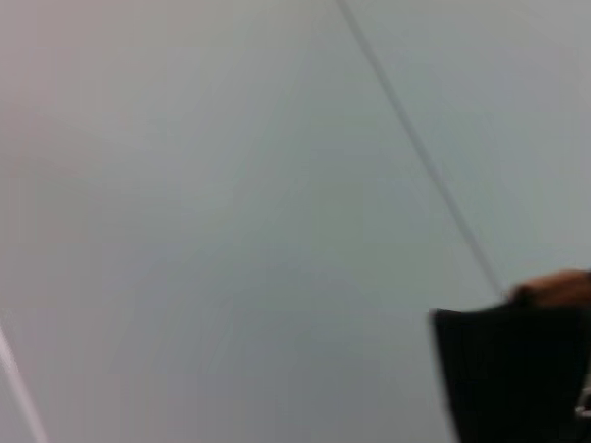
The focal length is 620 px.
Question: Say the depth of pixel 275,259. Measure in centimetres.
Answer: 45.2 cm.

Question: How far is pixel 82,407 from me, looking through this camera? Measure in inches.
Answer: 14.6 in.

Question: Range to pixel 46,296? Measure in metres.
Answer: 0.384 m.

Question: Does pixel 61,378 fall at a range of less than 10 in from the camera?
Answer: No.

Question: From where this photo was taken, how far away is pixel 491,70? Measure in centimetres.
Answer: 60.9 cm.

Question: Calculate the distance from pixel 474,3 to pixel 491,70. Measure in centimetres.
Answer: 7.7 cm.

